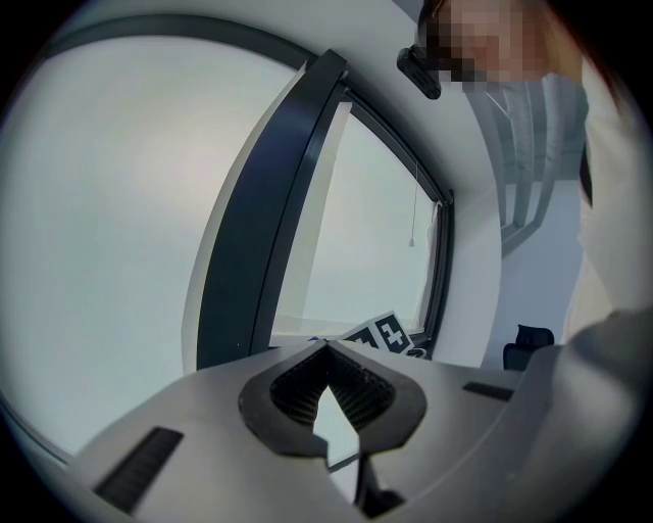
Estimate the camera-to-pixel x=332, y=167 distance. Roughly 0.386 metres from the viewpoint.
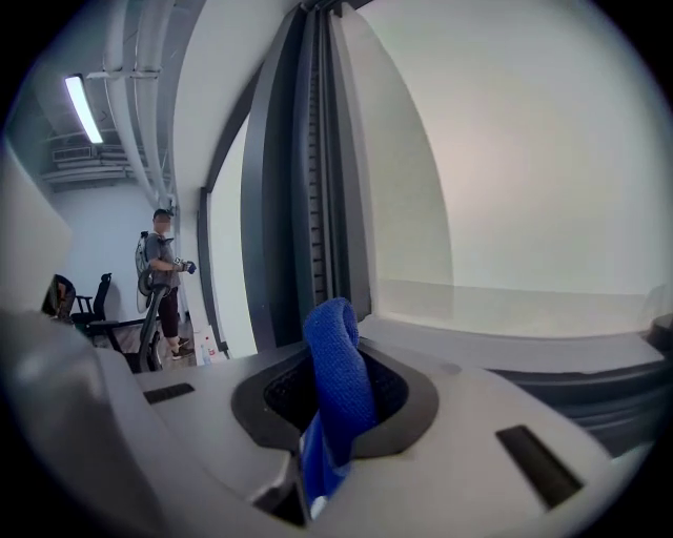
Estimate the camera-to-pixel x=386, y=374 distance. Roughly 0.068 metres from the viewpoint.
